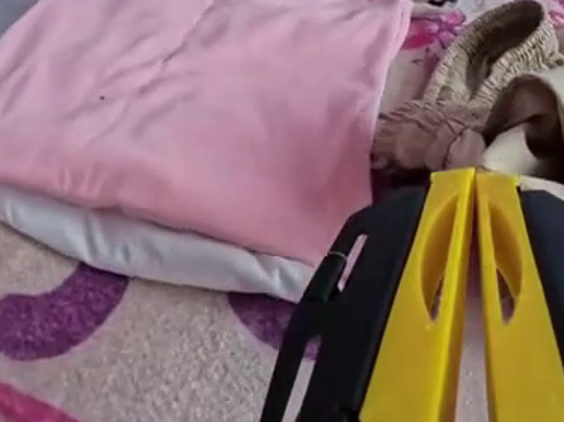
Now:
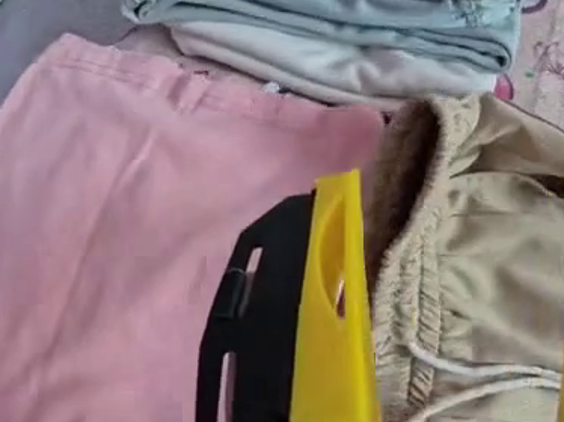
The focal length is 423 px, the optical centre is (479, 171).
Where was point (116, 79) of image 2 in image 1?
out of view
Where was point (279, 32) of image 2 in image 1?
out of view
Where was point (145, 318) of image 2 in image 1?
[256, 43]
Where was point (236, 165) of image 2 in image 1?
out of view
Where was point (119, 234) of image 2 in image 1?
[233, 6]
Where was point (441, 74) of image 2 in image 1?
out of view
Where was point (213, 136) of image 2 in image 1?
out of view
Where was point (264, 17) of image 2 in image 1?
out of view
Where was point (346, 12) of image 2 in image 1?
out of view
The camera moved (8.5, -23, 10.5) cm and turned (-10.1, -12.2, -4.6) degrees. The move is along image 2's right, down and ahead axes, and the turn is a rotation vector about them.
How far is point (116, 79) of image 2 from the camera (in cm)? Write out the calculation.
Match in image 1: out of view, so can't triangulate
Estimated depth ~ 22.7 cm
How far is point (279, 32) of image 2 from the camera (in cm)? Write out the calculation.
Match in image 1: out of view, so can't triangulate
Estimated depth ~ 30.9 cm
